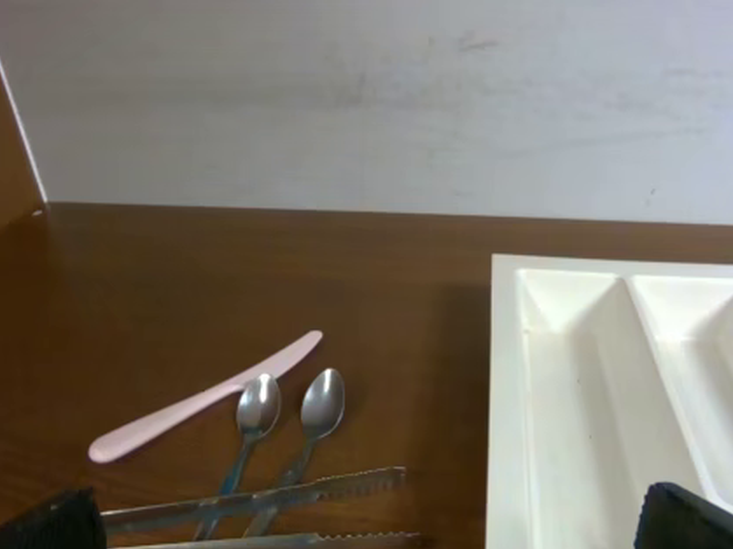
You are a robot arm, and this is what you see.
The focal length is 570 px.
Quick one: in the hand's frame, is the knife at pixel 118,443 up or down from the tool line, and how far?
14.9 cm down
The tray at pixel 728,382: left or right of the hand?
right
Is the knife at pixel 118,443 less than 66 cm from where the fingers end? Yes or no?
yes
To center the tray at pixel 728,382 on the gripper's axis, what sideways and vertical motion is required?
23.6 cm right / 13.2 cm down
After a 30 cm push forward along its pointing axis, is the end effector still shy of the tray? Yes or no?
no
